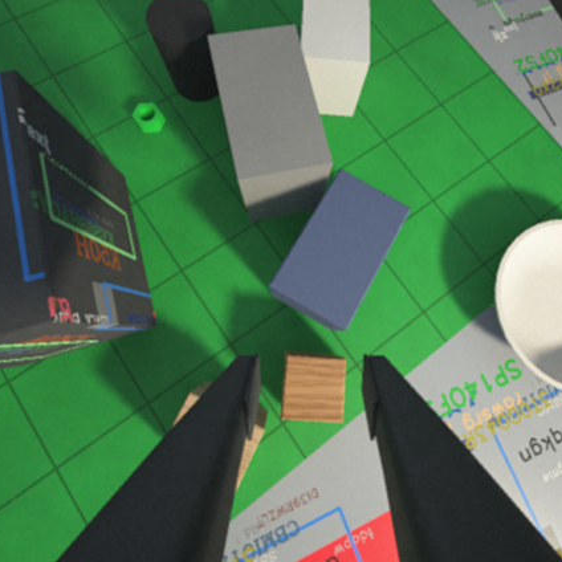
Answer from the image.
Quick one: point column 77, row 125 or the box at column 29, row 232, which is farther out from the camera?
Point column 77, row 125.

What's the length of the vector from the box at column 29, row 232 to the nut at column 146, row 112? I need it in mm.
Approximately 142 mm.

Distance of the nut at column 146, row 112 from camera < 100 mm?
No.

What's the camera-distance offset of point column 493, row 472 beyond point column 378, row 198? I need it in mm.
Approximately 32 mm.

